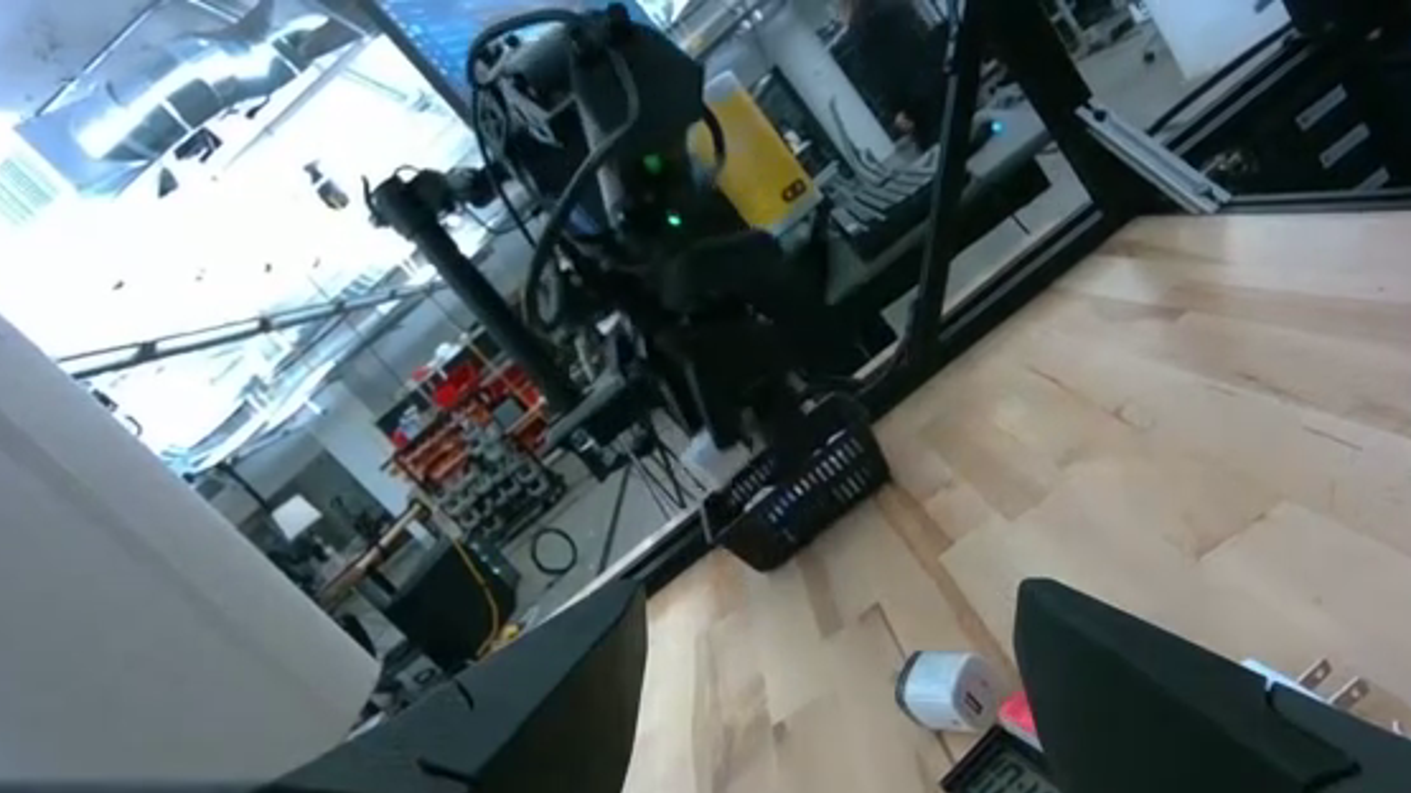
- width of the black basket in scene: 7.1 cm
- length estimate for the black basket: 13.7 cm
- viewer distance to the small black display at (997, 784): 30.3 cm
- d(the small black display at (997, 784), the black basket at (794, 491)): 33.3 cm
